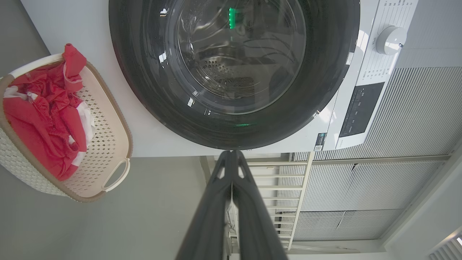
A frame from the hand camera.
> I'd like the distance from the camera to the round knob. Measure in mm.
about 344 mm
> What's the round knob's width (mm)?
about 55 mm
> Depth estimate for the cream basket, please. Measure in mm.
about 489 mm
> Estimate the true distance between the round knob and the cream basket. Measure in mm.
about 717 mm
